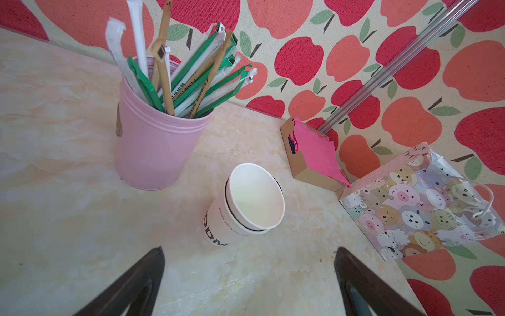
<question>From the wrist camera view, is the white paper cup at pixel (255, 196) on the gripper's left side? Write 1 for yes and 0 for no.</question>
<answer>0</answer>
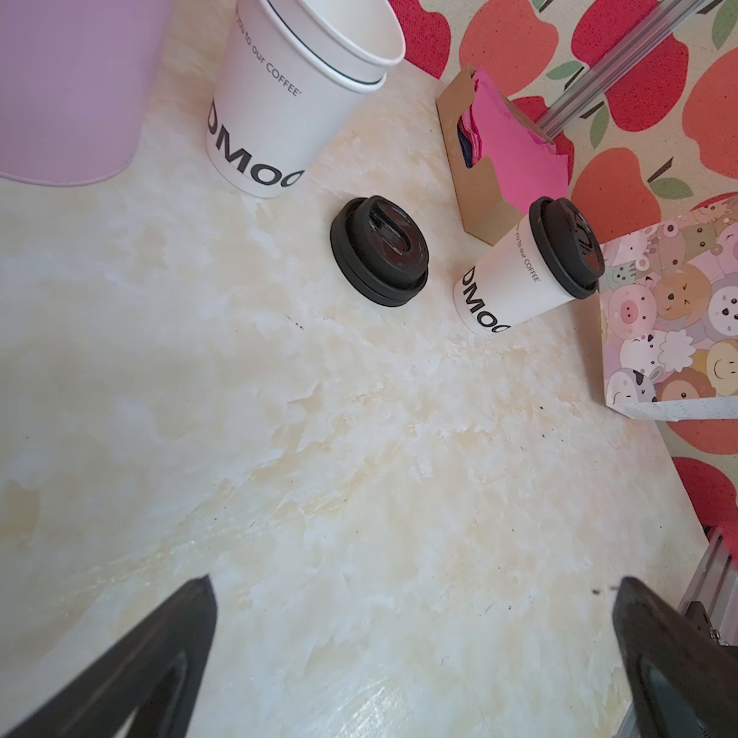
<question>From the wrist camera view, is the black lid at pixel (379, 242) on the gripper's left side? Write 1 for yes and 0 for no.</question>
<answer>1</answer>
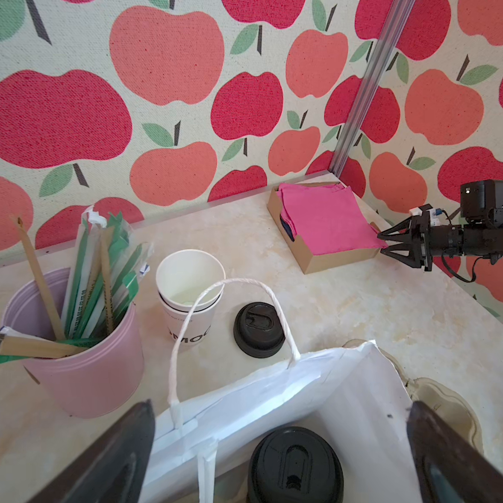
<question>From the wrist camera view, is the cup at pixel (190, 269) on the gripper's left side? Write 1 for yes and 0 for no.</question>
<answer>1</answer>
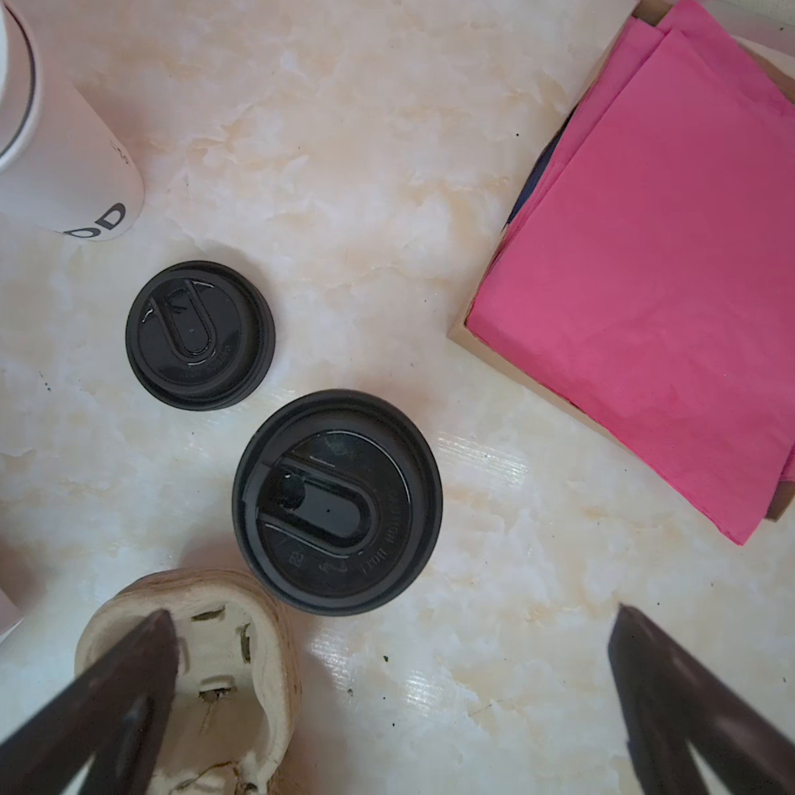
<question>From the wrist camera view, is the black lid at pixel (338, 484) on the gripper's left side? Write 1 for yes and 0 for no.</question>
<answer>1</answer>
